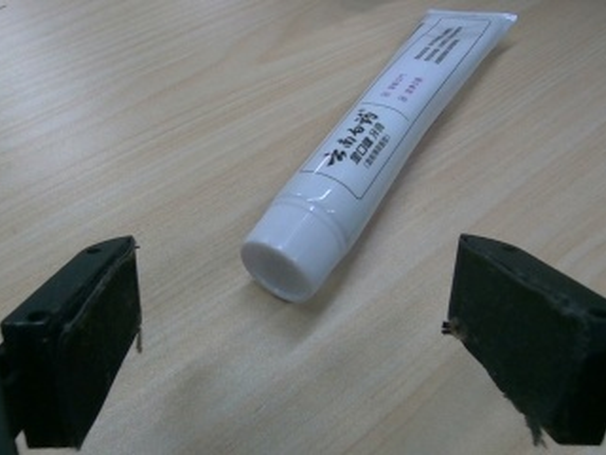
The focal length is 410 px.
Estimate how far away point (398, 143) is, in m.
0.147
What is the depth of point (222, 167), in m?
0.173
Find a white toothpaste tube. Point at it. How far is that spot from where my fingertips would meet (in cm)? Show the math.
Where the fingertips would meet: pixel (298, 255), depth ~ 11.4 cm
White toothpaste tube: pixel (309, 228), depth ~ 12.2 cm
Ahead = object depth - fingertip depth = 12.2 - 11.4 = 0.8 cm
Right of the fingertips ~ 0.4 cm
Down from the fingertips ~ -0.7 cm
Straight-line distance = sqrt(ahead**2 + right**2 + down**2) = sqrt(0.8**2 + 0.4**2 + (-0.7)**2) = 1.1 cm
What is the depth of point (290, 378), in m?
0.123
